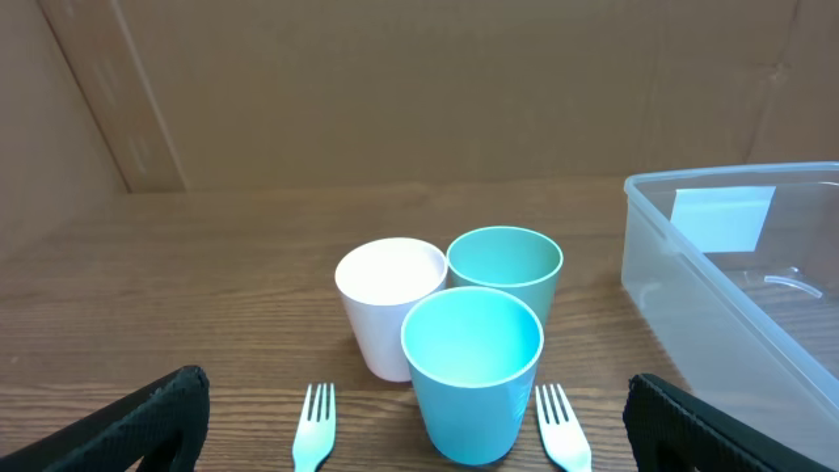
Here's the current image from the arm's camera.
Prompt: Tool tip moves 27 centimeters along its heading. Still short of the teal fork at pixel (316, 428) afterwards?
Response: No.

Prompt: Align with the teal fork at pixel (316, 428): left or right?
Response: Left.

